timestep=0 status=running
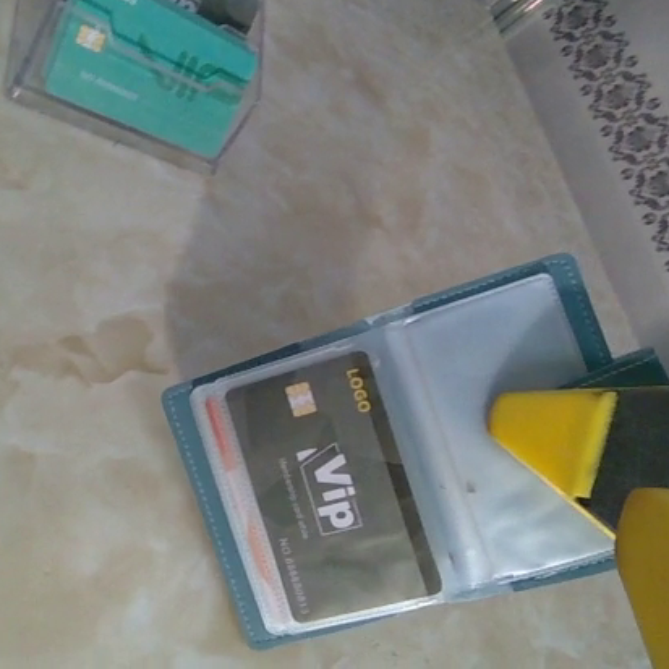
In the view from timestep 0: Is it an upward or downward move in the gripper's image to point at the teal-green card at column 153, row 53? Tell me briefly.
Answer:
Should be up.
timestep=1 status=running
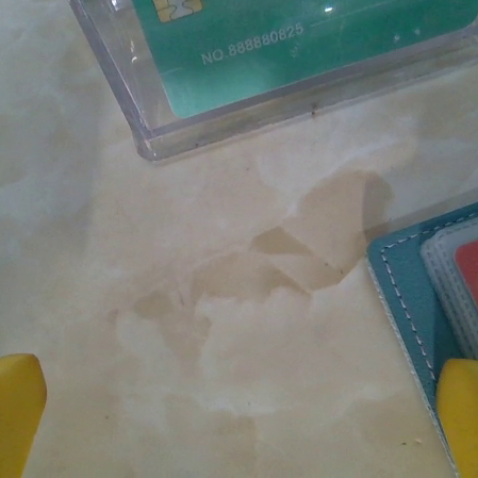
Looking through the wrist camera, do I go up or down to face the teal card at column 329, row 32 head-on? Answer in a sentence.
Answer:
The answer is up.
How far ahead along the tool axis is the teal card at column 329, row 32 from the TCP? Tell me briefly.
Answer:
Still 0.050 m.
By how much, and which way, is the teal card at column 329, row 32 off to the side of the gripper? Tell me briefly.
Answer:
Close to 0.023 m to the right.
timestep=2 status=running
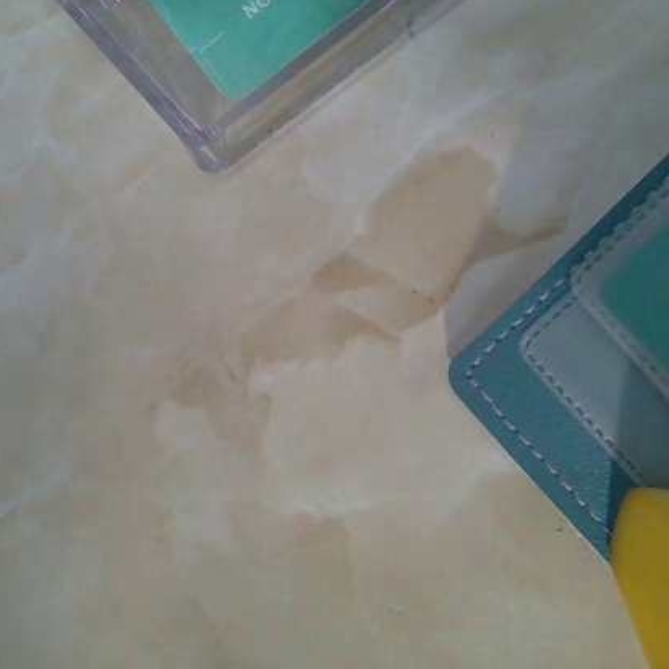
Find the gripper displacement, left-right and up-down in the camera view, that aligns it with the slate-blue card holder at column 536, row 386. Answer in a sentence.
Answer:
Correction is 0.038 m to the right and 0.013 m up.
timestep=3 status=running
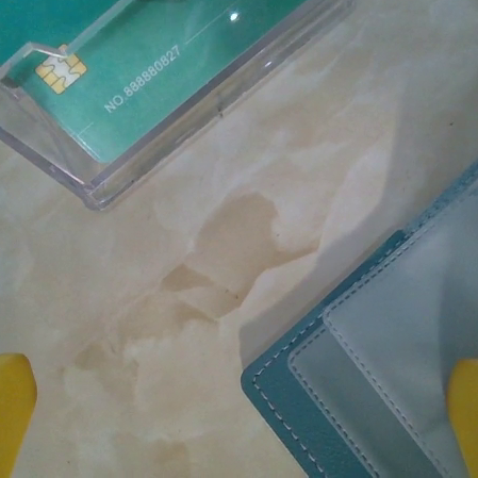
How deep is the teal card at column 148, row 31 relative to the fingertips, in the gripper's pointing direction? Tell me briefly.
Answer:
Around 0.051 m forward.
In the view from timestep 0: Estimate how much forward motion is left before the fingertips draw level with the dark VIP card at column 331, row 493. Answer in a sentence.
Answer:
That'd be 0.097 m.
